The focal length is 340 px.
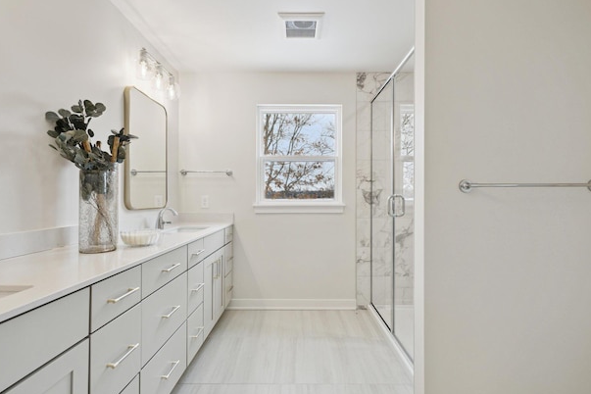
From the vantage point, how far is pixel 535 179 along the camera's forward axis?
5.06 ft

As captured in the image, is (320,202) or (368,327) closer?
(368,327)

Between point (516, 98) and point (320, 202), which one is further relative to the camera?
point (320, 202)

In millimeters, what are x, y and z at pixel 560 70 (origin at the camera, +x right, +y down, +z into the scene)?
(1223, -586, 1550)

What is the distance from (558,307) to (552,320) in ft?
0.23

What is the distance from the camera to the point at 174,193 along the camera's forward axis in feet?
10.7

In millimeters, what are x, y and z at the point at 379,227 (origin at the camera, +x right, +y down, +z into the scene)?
(754, 276, 3004)

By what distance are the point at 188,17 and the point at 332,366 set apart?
257cm

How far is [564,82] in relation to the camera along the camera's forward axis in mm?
1549

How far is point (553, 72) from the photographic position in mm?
1550

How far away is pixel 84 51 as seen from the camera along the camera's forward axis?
1.90m

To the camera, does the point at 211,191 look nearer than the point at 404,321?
No

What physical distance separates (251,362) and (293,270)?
3.86ft

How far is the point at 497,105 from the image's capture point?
154 centimetres

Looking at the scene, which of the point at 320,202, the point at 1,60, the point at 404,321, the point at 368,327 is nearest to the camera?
the point at 1,60

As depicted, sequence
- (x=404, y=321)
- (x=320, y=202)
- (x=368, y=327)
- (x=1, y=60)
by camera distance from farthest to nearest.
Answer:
(x=320, y=202) > (x=368, y=327) > (x=404, y=321) > (x=1, y=60)

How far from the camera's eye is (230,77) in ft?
11.0

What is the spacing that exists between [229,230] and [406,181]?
1707mm

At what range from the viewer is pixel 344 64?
315 centimetres

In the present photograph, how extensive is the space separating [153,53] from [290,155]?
1496 millimetres

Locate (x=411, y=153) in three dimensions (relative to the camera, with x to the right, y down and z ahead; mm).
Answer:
(768, -289, 2231)

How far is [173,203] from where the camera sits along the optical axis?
3229 mm

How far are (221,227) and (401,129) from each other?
5.37ft
